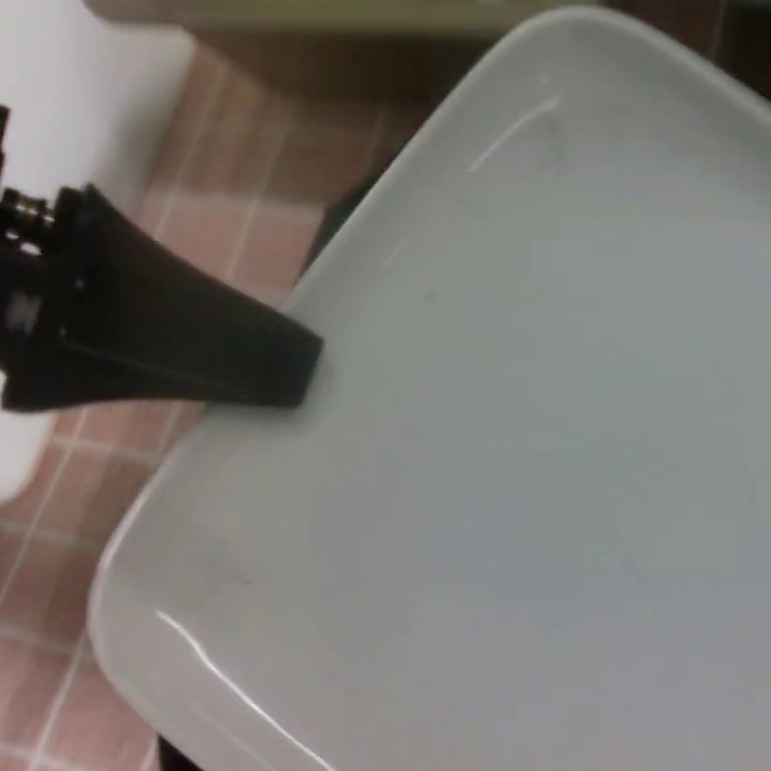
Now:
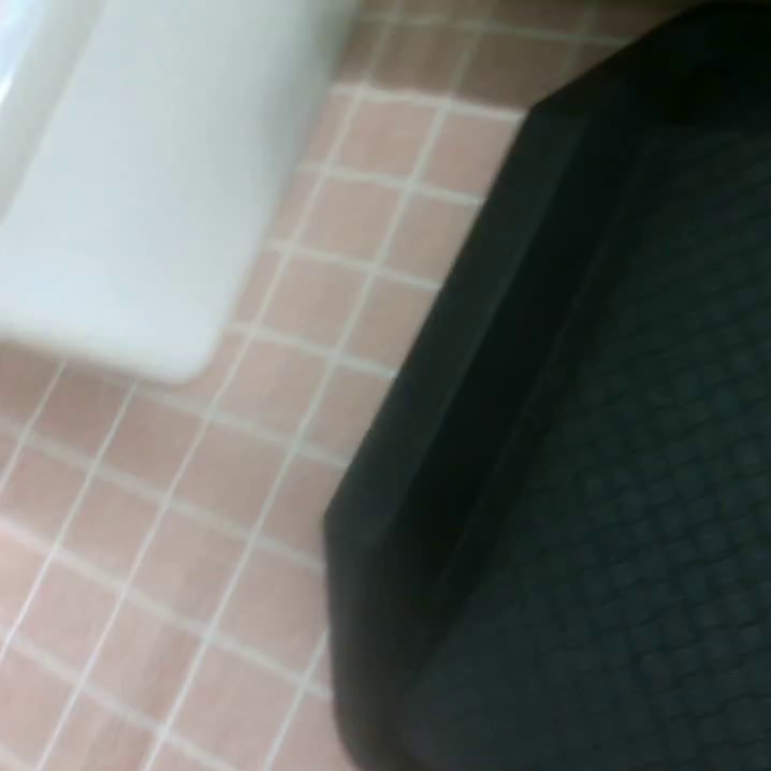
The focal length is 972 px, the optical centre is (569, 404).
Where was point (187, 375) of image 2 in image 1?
[7, 496]
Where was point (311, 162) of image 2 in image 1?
hidden
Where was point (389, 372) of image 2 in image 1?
hidden
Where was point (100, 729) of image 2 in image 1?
out of view
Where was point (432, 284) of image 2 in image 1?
hidden
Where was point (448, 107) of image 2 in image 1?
[256, 214]
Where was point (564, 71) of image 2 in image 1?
[364, 174]
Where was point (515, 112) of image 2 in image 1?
[321, 213]
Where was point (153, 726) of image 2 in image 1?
out of view
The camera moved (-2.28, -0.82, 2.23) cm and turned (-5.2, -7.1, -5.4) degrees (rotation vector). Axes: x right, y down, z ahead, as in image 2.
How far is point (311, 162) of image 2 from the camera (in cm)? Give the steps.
In image 1: hidden, so can't triangulate
Depth by eye ~ 43.5 cm
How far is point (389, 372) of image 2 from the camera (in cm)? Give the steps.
In image 1: hidden, so can't triangulate
Depth by eye ~ 38.5 cm
